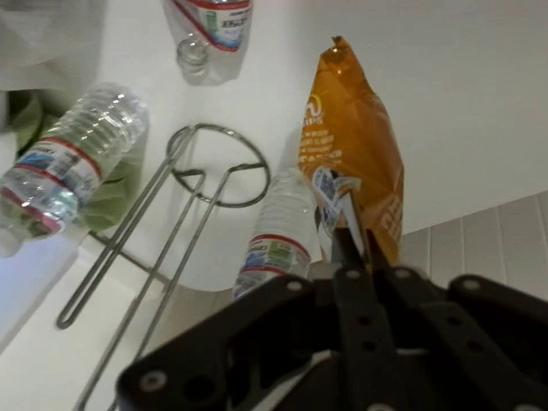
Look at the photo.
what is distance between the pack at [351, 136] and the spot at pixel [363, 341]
94 mm

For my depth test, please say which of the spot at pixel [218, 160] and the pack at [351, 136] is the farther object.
The spot at pixel [218, 160]

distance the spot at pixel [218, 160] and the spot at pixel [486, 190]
286 mm

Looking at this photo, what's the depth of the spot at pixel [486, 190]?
415 mm

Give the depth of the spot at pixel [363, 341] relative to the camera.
90 mm

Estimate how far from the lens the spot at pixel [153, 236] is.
641 mm

